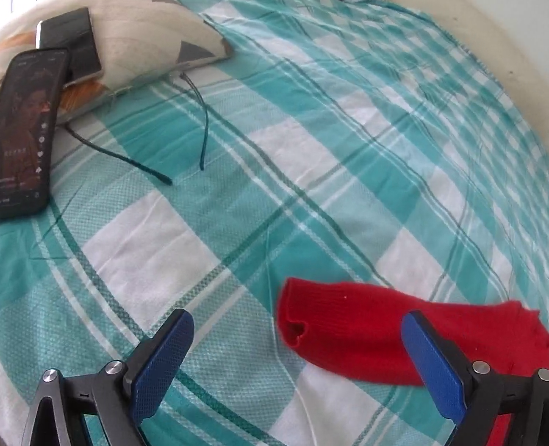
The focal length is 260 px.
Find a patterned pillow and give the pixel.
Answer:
[139,29]

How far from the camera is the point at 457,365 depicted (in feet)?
0.194

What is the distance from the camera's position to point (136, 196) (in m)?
0.176

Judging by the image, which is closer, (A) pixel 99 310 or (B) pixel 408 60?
(A) pixel 99 310

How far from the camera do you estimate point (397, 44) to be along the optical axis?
808mm

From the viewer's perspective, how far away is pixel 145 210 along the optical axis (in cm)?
17.3

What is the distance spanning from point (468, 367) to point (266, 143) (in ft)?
0.776

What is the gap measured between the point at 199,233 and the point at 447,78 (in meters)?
1.220

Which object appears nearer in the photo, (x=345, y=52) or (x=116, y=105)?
(x=116, y=105)

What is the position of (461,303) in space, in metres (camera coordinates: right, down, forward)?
(0.221, 0.094, 0.244)

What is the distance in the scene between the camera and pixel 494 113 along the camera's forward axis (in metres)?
0.849

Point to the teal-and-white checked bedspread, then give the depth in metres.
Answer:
[342, 168], 0.269 metres

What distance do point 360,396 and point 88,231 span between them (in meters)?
0.236

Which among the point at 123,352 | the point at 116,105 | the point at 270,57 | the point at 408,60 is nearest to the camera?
the point at 123,352

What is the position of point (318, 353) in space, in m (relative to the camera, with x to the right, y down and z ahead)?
(0.030, 0.093, 0.169)

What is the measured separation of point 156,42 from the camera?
22.5 cm

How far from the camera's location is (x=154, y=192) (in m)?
0.183

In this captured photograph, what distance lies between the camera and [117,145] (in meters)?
0.193

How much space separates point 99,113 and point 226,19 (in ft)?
1.041
